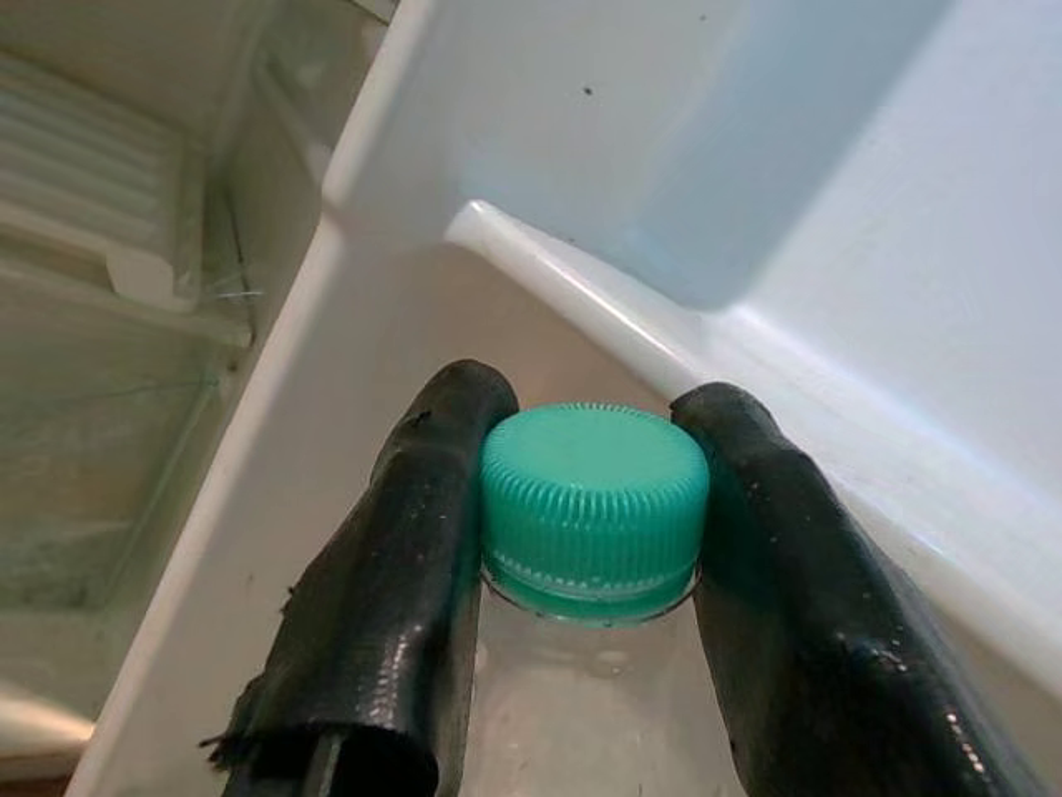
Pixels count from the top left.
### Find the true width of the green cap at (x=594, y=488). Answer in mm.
26

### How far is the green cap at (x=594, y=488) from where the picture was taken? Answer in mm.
73

